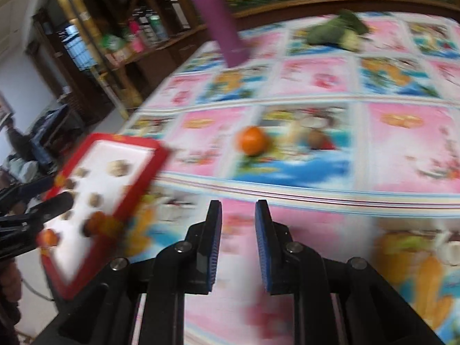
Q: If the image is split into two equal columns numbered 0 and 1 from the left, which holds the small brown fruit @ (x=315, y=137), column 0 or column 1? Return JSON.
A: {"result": "column 1"}
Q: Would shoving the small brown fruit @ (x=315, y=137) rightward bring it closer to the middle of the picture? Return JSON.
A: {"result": "no"}
